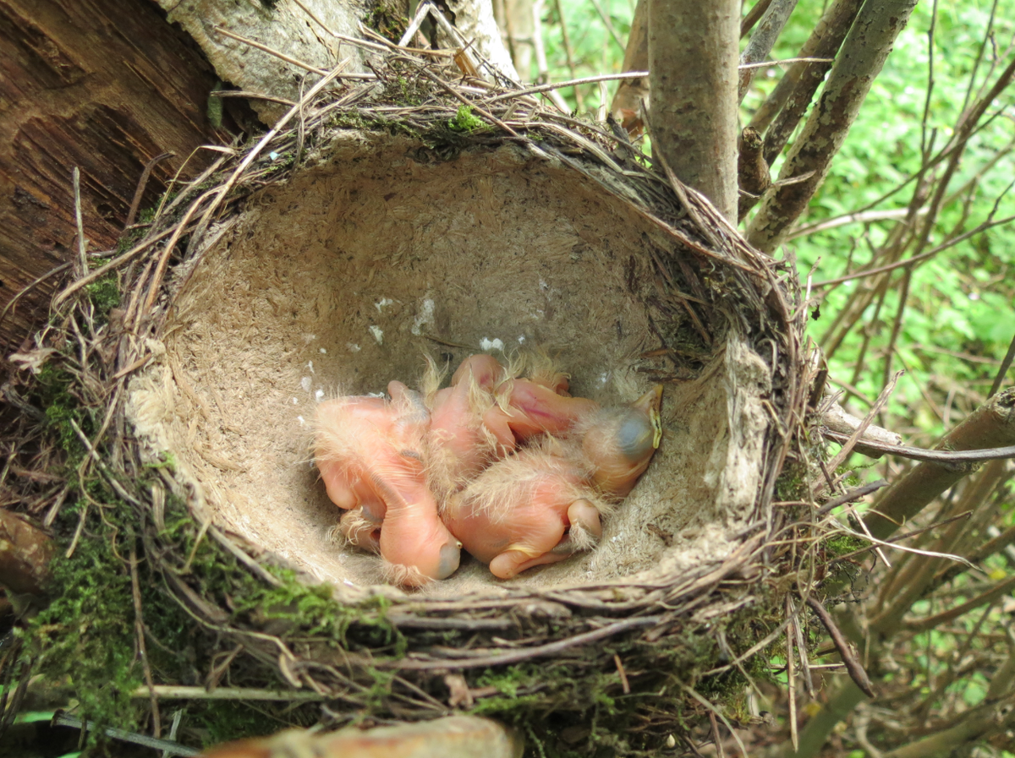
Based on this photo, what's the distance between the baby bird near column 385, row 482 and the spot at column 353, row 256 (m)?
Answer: 0.040m.
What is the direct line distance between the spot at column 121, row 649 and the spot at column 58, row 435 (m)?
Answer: 0.031m.
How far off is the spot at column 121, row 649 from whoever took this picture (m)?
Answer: 0.104m.
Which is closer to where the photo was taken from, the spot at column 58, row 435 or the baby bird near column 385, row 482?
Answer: The spot at column 58, row 435.
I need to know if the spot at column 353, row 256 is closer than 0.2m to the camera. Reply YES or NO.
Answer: YES.
